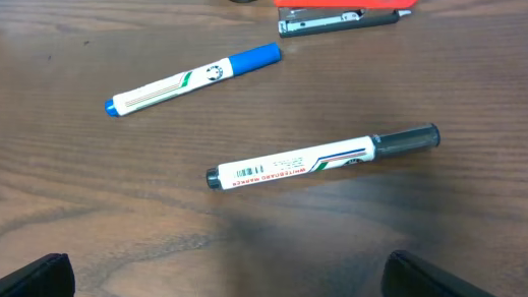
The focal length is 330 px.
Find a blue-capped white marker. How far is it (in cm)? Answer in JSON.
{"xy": [243, 62], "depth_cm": 24.8}
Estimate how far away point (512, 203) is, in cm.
17.7
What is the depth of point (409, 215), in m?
0.18
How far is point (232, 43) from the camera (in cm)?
27.9
